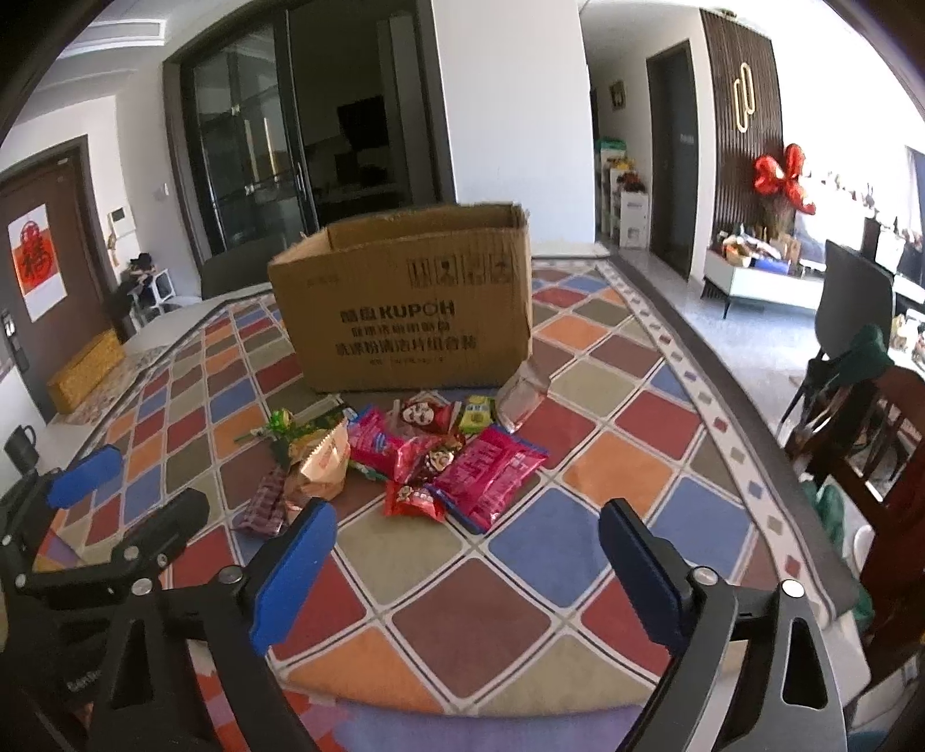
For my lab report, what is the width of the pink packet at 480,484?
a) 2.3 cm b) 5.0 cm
b) 5.0 cm

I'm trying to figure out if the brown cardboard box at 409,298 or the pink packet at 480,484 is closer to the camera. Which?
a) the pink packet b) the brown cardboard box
a) the pink packet

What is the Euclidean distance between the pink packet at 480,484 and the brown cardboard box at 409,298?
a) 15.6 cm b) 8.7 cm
a) 15.6 cm

